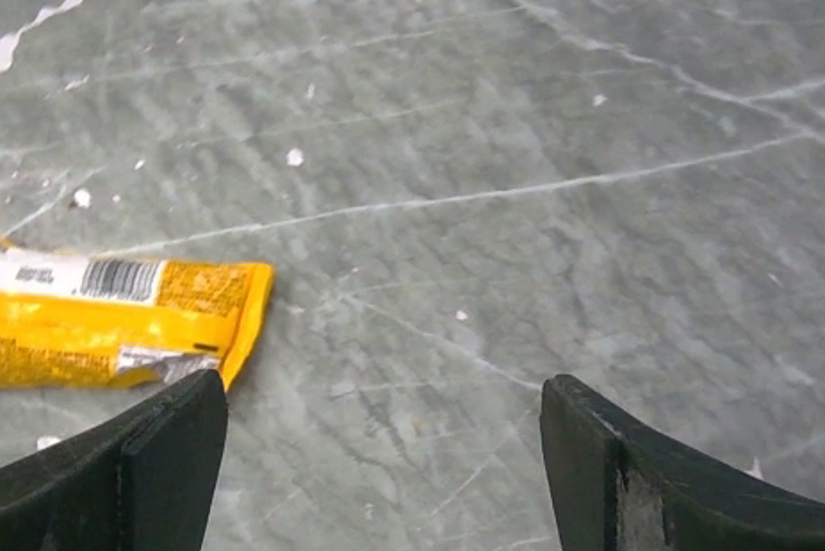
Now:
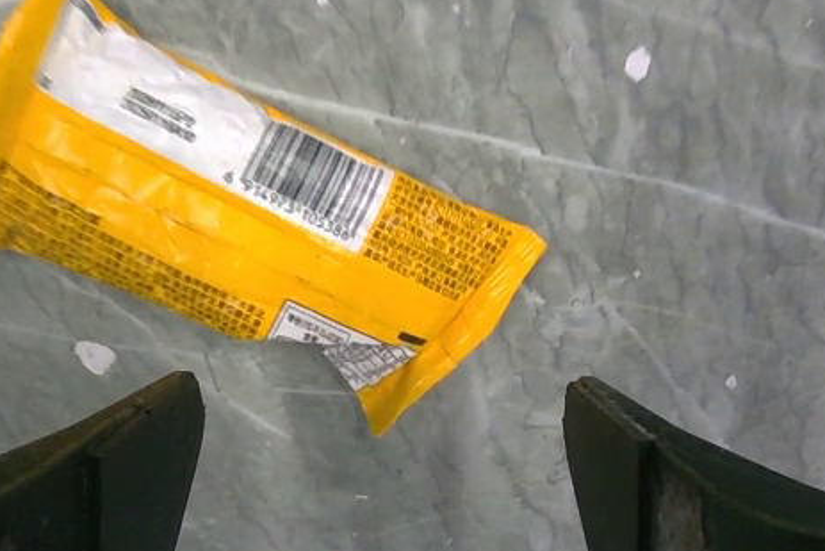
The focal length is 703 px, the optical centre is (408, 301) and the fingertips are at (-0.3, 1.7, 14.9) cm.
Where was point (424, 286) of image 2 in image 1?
[200, 312]
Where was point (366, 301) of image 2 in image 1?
[166, 331]
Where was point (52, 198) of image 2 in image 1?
out of view
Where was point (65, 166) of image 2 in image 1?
out of view
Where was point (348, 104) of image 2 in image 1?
[146, 243]
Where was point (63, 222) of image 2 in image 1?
out of view
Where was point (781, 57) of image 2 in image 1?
[376, 118]
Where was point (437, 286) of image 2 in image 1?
[209, 310]
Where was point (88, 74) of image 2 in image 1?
out of view
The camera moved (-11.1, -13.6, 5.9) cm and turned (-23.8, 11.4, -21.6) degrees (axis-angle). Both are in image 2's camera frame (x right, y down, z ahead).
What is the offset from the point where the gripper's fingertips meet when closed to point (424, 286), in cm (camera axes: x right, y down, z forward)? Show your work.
In image 1: (200, 312)
Lens distortion: small
Without the rotation = (200, 312) rotated by (23.8, -11.4, 21.6) degrees = (78, -132)
Shift in y = -132 − 286 = -418 px
Pixels from centre = -132 − 301 = -433 px
Depth = (focal length × move down − pixels from centre × move ahead) ÷ shift = (703 × (-13.6) − (-433) × 5.9) ÷ (-418) = (-9560.8 − (-2554.7)) ÷ (-418) = -7006.1 ÷ (-418) = 16.8 cm
Right of the camera = (x − centre x) × depth ÷ focal length = (424 − 408) × 16.8 ÷ 703 = 0.4 cm
Down from the camera = (y − centre y) × depth ÷ focal length = (286 − 301) × 16.8 ÷ 703 = -0.4 cm
From the fingertips = (right, down, depth) − fingertips = (0.4, -0.4, 16.8) − (-0.3, 1.7, 14.9) = (0.7, -2.1, 1.9) cm
Between the fingers? no
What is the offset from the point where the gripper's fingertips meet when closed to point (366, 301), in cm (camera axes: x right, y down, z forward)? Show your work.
In image 1: (166, 331)
Lens distortion: small
Without the rotation = (166, 331) rotated by (23.8, -11.4, 21.6) degrees = (30, -127)
Shift in y = -127 − 301 = -428 px
Pixels from centre = -127 − 301 = -428 px
Depth = (focal length × move down − pixels from centre × move ahead) ÷ shift = (703 × (-13.6) − (-428) × 5.9) ÷ (-428) = (-9560.8 − (-2525.2)) ÷ (-428) = -7035.6 ÷ (-428) = 16.4 cm
Right of the camera = (x − centre x) × depth ÷ focal length = (366 − 408) × 16.4 ÷ 703 = -1.0 cm
Down from the camera = (y − centre y) × depth ÷ focal length = (301 − 301) × 16.4 ÷ 703 = 0.0 cm
From the fingertips = (right, down, depth) − fingertips = (-1.0, 0.0, 16.4) − (-0.3, 1.7, 14.9) = (-0.7, -1.7, 1.5) cm
Between the fingers? no
